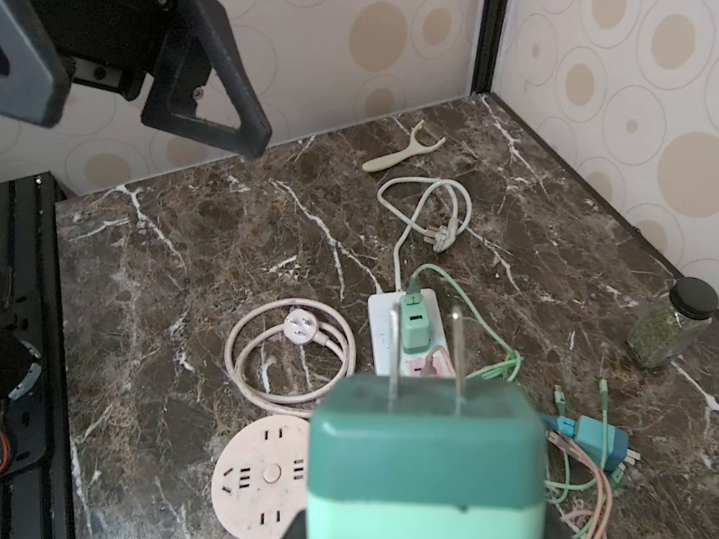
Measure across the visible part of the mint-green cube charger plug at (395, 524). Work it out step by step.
Physical size: about 4.0 cm
Opposite edges: (306, 524), (542, 526)
Size in pixels = sqrt((542 - 306)^2 + (526 - 524)^2) = 236 px
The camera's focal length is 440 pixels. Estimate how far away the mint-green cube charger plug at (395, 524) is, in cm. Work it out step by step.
Depth = focal length * physical size / size in pixels = 440 * 4.0 / 236 = 7.5 cm
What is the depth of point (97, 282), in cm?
52.7
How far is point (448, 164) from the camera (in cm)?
70.3
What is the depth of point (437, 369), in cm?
45.7
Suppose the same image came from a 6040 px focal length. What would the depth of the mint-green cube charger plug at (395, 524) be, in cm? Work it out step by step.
Depth = focal length * physical size / size in pixels = 6040 * 4.0 / 236 = 102.4 cm
